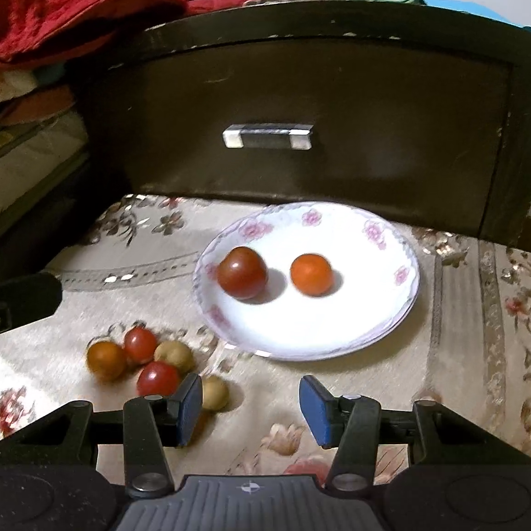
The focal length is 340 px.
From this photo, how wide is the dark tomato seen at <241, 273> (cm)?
4.3 cm
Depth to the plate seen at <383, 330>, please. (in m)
0.209 m
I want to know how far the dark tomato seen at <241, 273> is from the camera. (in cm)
26.6 cm
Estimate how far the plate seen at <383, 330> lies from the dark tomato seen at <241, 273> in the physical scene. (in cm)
11.7 cm
